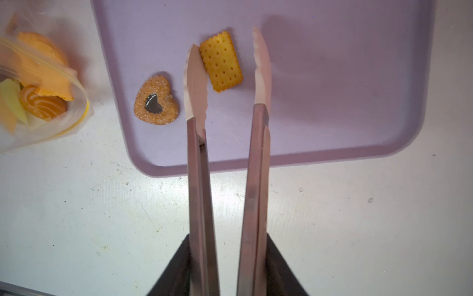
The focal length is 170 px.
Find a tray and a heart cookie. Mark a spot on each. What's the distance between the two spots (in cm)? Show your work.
Tray: pixel (346, 89), depth ≈ 17.2 cm
Heart cookie: pixel (157, 103), depth ≈ 18.9 cm
Difference in the image plane ≈ 20.4 cm
Depth difference = 18.9 - 17.2 = 1.7 cm
Distance = sqrt(difference in the image plane^2 + depth difference^2) = sqrt(20.4^2 + 1.7^2) = 20.5 cm
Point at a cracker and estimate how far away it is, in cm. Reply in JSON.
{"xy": [221, 61], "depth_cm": 17.2}
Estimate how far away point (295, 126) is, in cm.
18.5
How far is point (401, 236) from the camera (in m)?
0.196
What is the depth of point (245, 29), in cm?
17.1
